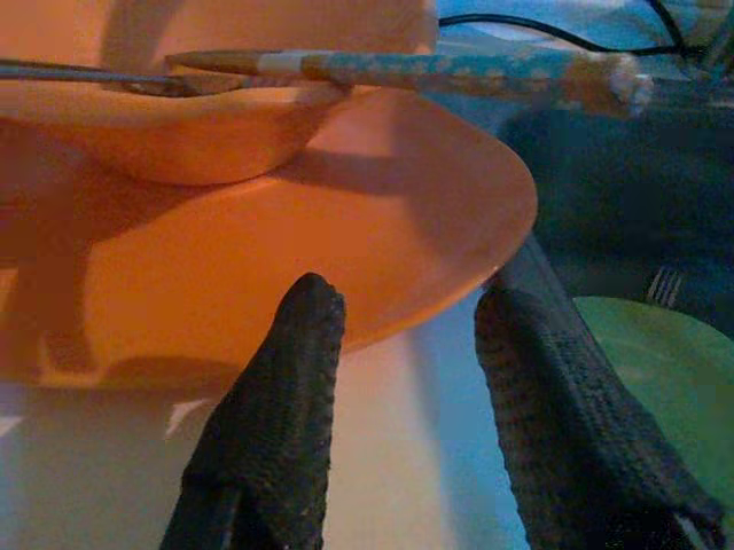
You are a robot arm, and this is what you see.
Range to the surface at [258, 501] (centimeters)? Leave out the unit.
5.4

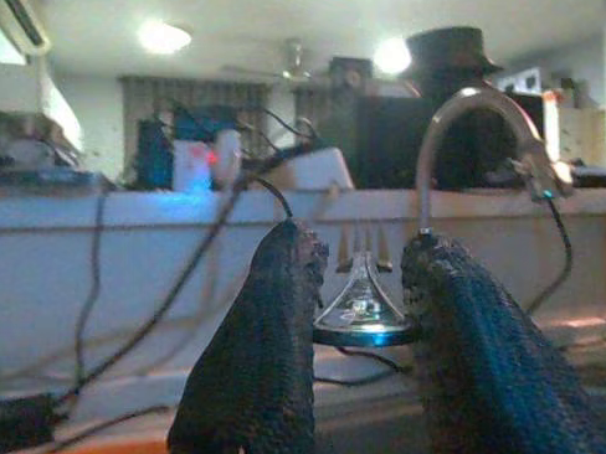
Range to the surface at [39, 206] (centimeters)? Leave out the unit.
50.2

